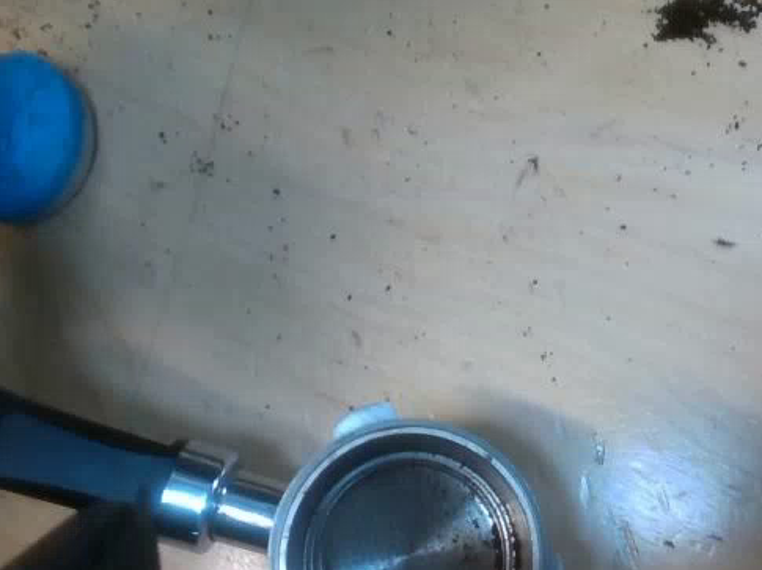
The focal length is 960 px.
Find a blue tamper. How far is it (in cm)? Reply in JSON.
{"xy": [8, 132], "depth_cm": 27.5}
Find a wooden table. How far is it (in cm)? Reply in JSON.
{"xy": [456, 230], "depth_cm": 25.4}
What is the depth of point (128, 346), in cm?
27.9
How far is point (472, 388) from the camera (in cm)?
24.7
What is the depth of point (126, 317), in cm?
28.0
